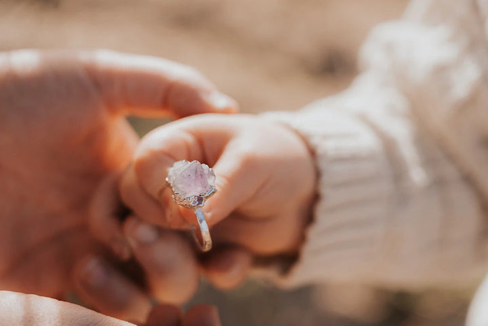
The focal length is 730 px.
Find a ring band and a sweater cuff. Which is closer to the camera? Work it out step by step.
Ring band: at (202, 232), depth ≈ 21.7 cm
Sweater cuff: at (341, 197), depth ≈ 28.9 cm
Compare the depths: 21.7 < 28.9
Closer to the camera: ring band
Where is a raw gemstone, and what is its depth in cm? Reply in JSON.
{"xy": [191, 178], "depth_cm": 21.4}
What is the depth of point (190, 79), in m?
0.274
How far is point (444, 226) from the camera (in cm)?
30.2
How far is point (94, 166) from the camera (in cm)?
30.1
